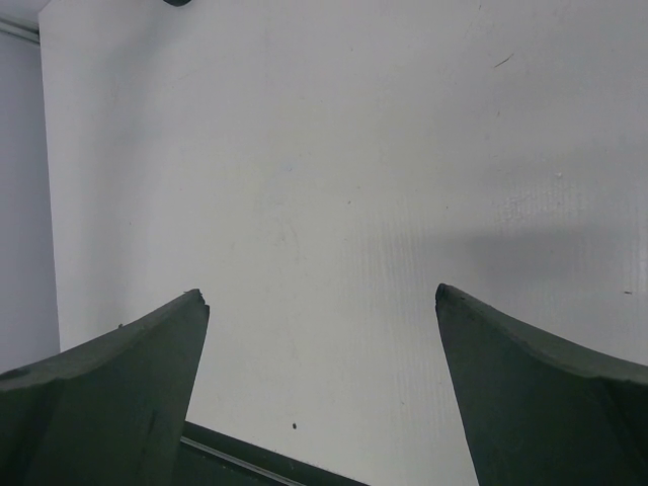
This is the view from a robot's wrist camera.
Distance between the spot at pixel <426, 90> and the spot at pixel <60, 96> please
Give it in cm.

They're about 70.7 centimeters apart.

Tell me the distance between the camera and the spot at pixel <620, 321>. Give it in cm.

It's 24.2 centimeters away.

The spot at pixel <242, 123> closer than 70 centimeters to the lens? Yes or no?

Yes

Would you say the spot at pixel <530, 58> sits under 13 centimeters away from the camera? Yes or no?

No

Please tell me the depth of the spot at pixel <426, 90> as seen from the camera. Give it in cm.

Roughly 30.8 centimeters from the viewpoint.

